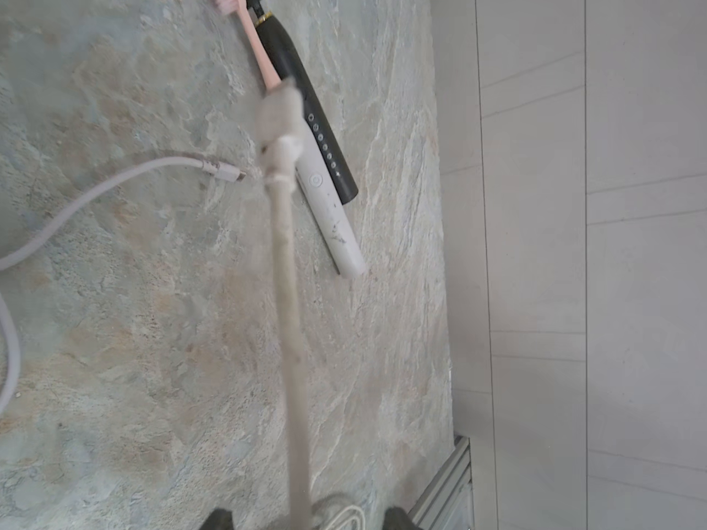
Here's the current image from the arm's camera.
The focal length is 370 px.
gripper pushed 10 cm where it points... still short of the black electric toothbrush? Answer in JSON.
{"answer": true}
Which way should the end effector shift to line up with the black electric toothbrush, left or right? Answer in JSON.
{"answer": "left"}
